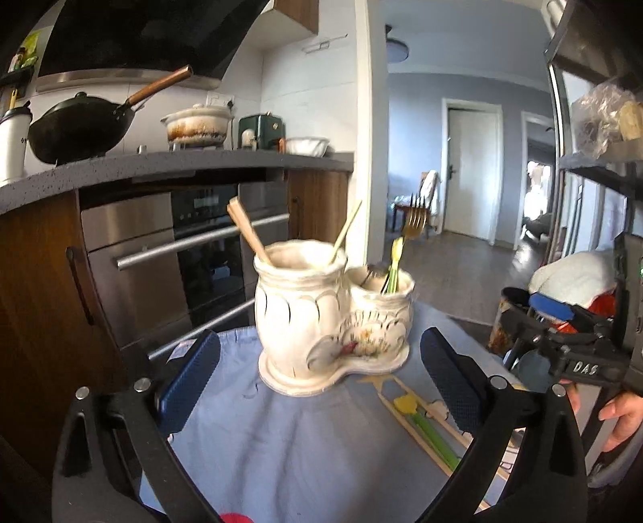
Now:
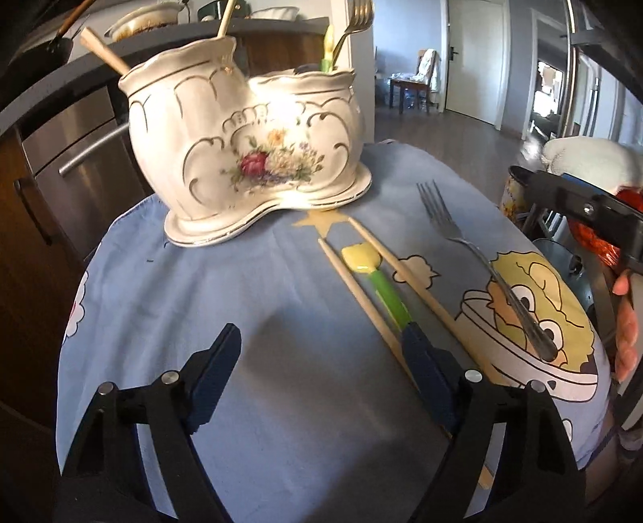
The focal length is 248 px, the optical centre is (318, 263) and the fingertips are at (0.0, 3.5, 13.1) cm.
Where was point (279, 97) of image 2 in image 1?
[371, 308]
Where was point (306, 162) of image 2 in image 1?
[379, 349]
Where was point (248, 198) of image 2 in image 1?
[335, 366]
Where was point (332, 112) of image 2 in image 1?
[400, 319]
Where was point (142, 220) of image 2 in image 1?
[224, 356]
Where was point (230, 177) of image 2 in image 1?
[334, 357]
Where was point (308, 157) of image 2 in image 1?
[381, 346]
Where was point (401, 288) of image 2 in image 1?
[431, 421]
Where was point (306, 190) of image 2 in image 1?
[372, 362]
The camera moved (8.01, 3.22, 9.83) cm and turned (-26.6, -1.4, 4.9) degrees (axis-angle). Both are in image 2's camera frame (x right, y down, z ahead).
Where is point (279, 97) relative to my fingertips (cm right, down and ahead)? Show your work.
Same point in image 1: (371, 308)
Lens distortion: too large to triangulate
Depth by eye ≈ 12.6 cm
Right of the camera ≈ -2.4 cm
Down from the camera ≈ -10.2 cm
Offset = (right, down, depth) - fingertips = (-2.4, -10.2, 12.6) - (0.0, 3.5, 13.1) = (-2.4, -13.7, -0.5) cm
If I closed now, would that point be between the fingertips? no
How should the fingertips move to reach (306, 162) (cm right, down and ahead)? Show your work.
Same point in image 1: (379, 349)
Lens distortion: too large to triangulate
Depth by eye ≈ 15.5 cm
Right of the camera ≈ -0.8 cm
Down from the camera ≈ -6.7 cm
Offset = (right, down, depth) - fingertips = (-0.8, -6.7, 15.5) - (0.0, 3.5, 13.1) = (-0.8, -10.2, 2.4) cm
If I closed now, would that point be between the fingertips? no
